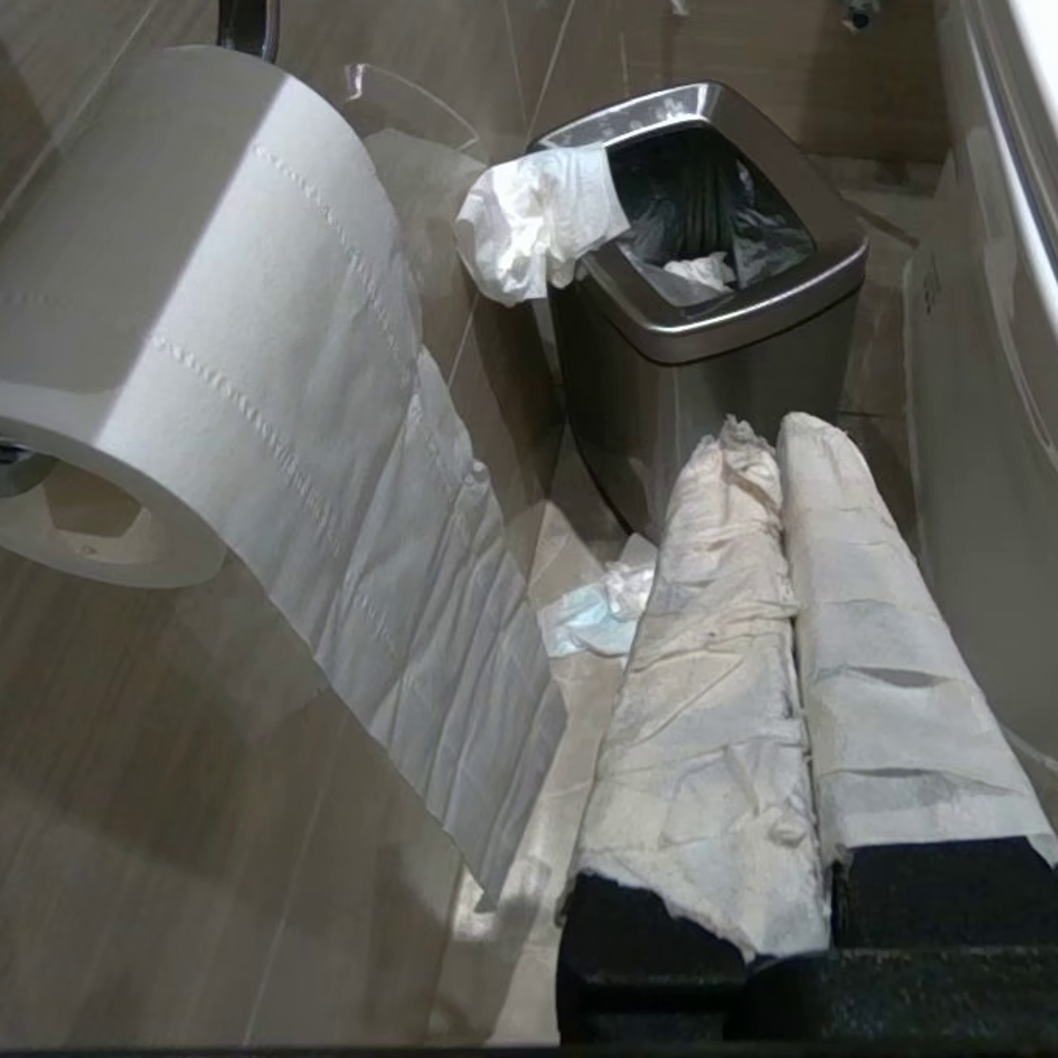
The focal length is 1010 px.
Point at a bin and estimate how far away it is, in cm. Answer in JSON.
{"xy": [682, 353], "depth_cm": 61.9}
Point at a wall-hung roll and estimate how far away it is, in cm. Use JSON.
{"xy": [179, 337], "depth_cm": 16.7}
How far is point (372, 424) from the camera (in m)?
0.232
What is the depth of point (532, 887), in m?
0.700
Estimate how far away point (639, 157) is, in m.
0.715
